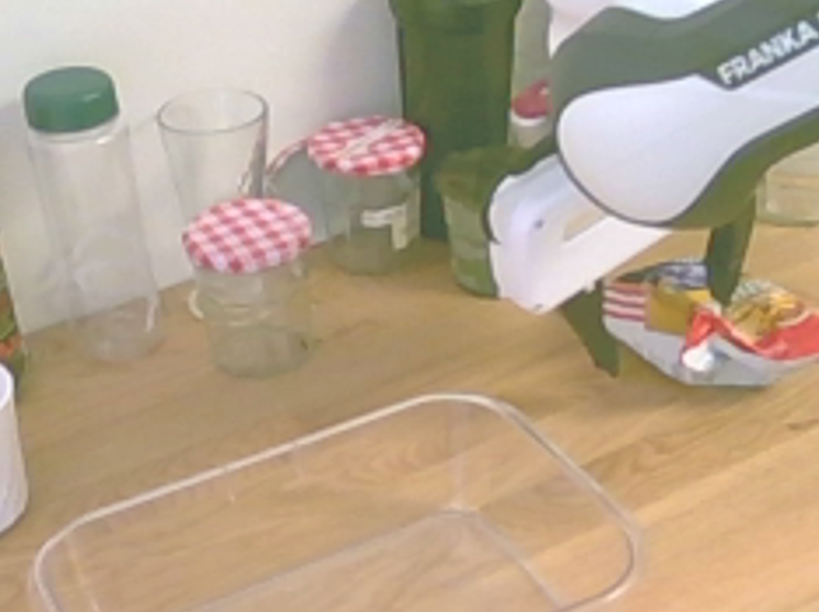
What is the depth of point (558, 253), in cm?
72.4
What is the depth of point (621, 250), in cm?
74.7
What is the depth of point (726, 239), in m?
0.803
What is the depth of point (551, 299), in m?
0.743
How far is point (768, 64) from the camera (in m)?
0.477
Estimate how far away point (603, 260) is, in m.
0.745
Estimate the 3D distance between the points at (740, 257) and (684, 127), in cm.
32.0
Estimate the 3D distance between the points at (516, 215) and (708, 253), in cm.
18.4
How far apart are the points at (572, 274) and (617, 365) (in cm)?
10.3
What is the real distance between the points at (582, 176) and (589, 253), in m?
0.174
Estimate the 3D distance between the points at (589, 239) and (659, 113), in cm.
21.1
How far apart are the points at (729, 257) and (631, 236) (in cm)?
9.9
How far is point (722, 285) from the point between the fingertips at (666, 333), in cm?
4.4
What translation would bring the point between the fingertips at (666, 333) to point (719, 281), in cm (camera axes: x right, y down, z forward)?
3.0, -3.1, -0.8
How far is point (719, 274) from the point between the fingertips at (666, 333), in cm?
4.7
